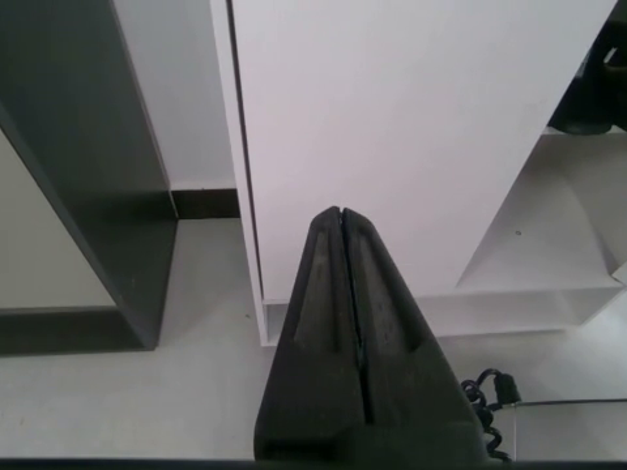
Measure how much further back pixel (x=174, y=243) is relative to pixel (x=345, y=124). A rough figure will do.
Around 41 centimeters, I think.
Could you estimate how far pixel (x=342, y=38) is from the camera? A rough figure will do.
Close to 28 centimeters.
Looking at this photo, would you say pixel (x=141, y=409) is nearer to the camera than pixel (x=234, y=56)? Write 1 for yes and 0 for no.
0
Between pixel (x=216, y=445) and pixel (x=327, y=112), which is at greater depth?
Pixel (x=216, y=445) lies farther out.
What distance separates pixel (x=174, y=243) from pixel (x=234, y=56)? A rough figure will do.
Approximately 52 centimeters.
